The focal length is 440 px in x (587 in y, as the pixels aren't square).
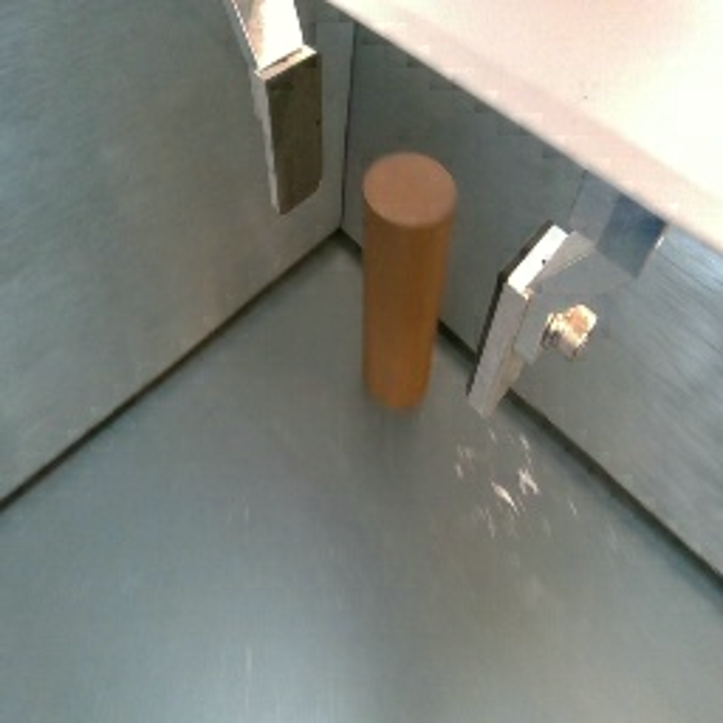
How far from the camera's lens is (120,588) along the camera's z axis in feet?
0.693

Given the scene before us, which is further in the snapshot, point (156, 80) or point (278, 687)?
point (156, 80)

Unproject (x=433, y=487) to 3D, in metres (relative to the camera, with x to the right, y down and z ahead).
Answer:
(0.043, 0.049, 0.235)

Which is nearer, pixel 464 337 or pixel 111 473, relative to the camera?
pixel 111 473

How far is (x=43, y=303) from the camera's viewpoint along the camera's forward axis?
0.760ft

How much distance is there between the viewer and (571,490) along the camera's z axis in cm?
23.3

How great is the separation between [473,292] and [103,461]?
22.4 centimetres

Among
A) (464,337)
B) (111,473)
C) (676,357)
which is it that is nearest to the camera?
(676,357)

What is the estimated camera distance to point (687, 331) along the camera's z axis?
210mm

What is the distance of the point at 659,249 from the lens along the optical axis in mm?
217

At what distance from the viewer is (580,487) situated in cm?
23.4

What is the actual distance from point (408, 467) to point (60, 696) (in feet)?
0.582

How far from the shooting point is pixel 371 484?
0.774 ft

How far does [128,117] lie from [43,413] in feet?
0.431

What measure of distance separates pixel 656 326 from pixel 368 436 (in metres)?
0.152

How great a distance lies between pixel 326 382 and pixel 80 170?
161 millimetres

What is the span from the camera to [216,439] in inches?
9.82

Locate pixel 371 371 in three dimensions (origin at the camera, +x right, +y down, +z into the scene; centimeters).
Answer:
(1.0, 0.3, 24.7)

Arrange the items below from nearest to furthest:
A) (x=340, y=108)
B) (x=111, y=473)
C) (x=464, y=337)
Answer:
(x=111, y=473), (x=464, y=337), (x=340, y=108)

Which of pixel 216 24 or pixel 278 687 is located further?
pixel 216 24

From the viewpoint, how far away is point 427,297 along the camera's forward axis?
206mm

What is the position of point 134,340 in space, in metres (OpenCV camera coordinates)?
(-0.127, -0.011, 0.255)

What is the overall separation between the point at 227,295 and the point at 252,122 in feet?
0.281
